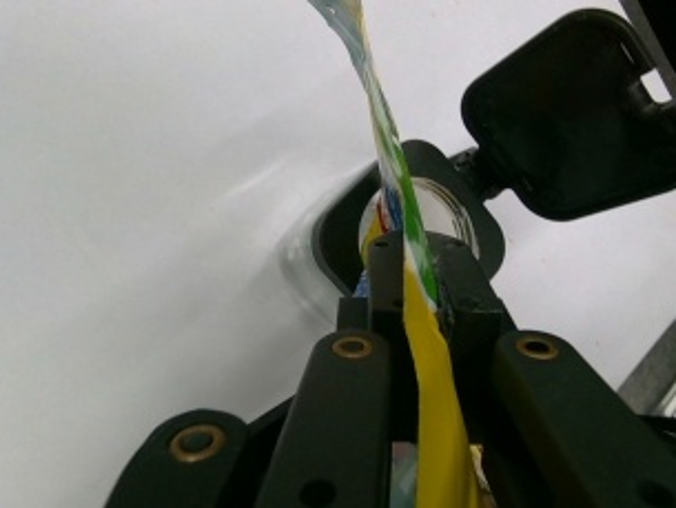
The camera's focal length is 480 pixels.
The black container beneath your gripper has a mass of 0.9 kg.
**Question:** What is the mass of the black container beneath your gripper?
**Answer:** 0.9 kg

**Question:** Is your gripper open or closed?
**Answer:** Your gripper is closed on something thin.

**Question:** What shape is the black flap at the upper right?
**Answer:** A square with rounded corners.

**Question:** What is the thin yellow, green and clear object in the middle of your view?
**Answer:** It looks like a flexible plastic wrapper or packet seen edge-on.

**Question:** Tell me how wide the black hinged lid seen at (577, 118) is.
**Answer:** 0.080m.

